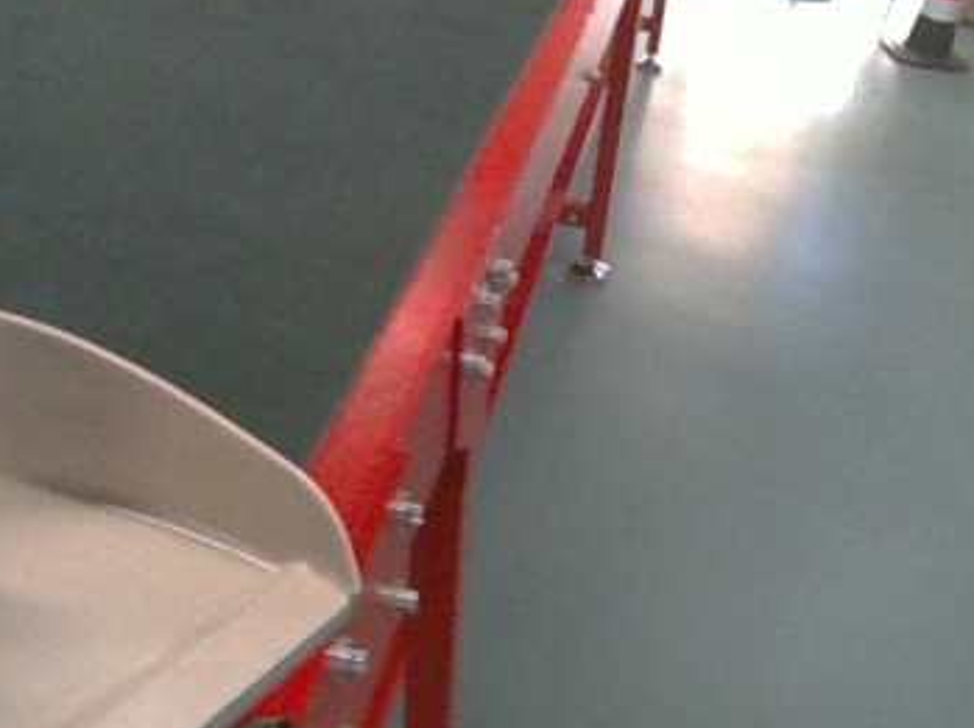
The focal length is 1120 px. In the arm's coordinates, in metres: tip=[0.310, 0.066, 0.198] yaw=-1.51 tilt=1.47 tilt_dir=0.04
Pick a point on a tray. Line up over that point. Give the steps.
Tray: pixel (113, 567)
Going straight down, the gripper lands: below the image
Gap right in the image: about -0.148 m
Gap up in the image: about 0.169 m
Image right, in the arm's axes = (cos(yaw), sin(yaw)) = (cos(-1.51), sin(-1.51)) = (0.061, -0.998)
Image up, in the arm's axes = (-sin(yaw), cos(yaw)) = (0.998, 0.061)
Move = gap right * image right + gap up * image up = -0.148 * (0.061, -0.998) + 0.169 * (0.998, 0.061) = (0.160, 0.158) m
Target = tip + move = (0.310, 0.066) + (0.160, 0.158) = (0.470, 0.224) m
Distance to move = sqrt(0.160^2 + 0.158^2) = 0.225 m
Lined up to begin with (within 0.02 m)? 0.225 >= 0.02, so no
